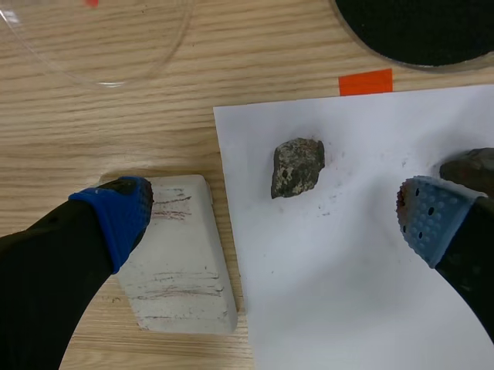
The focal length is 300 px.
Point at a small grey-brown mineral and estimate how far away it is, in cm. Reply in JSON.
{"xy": [299, 158], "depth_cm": 12.1}
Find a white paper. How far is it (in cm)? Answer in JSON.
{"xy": [342, 298], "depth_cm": 17.2}
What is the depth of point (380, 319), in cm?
17.4
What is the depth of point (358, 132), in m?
0.129
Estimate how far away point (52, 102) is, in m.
0.144
